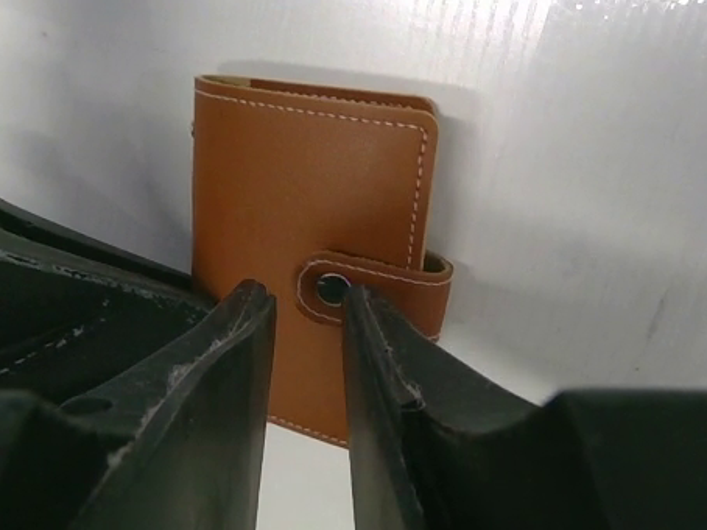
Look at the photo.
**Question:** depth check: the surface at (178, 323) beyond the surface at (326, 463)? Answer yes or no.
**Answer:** No.

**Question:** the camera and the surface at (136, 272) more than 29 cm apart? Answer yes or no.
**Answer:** No.

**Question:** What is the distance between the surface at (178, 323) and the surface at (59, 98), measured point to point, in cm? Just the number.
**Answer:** 10.4

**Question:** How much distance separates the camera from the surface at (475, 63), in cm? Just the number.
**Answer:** 15.6

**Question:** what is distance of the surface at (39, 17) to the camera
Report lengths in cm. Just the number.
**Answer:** 21.0

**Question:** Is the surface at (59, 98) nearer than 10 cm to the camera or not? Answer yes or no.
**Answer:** No.

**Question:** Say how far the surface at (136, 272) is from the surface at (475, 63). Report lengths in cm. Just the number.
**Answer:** 11.9

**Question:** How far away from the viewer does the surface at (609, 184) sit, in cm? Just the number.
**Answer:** 15.3

